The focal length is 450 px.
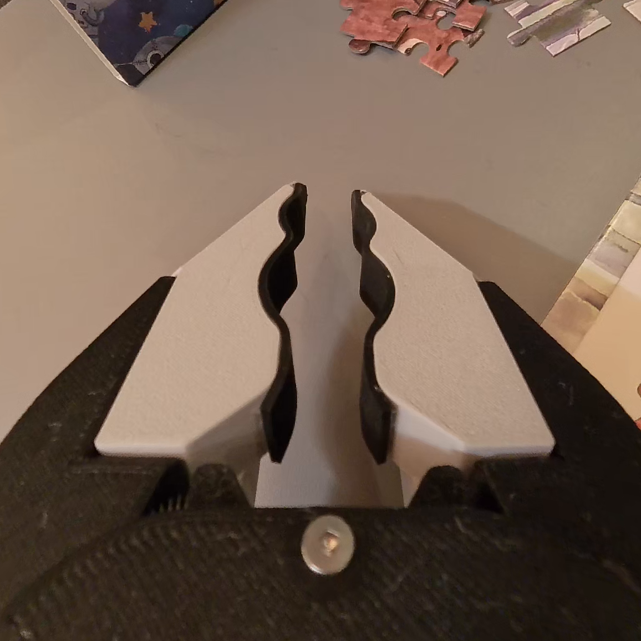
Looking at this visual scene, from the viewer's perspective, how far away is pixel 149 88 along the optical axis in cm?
19.9

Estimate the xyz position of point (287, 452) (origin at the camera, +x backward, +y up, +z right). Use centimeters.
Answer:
(-16.0, -4.1, -1.1)

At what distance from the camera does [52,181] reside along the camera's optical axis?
0.196 metres

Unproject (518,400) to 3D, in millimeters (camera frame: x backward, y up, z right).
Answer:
(-73, -12, 32)

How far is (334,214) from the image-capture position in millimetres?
173

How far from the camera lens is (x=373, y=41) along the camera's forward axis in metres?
0.182

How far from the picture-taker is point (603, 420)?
7.1cm

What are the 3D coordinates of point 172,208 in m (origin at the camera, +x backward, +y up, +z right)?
(-0.184, 0.049, -0.062)

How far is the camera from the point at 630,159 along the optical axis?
0.160m

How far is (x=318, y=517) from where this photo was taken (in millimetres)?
58

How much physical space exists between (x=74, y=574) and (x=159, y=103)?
0.648 ft

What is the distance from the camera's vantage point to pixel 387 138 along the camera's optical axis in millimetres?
177

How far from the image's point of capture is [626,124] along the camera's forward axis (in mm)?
163
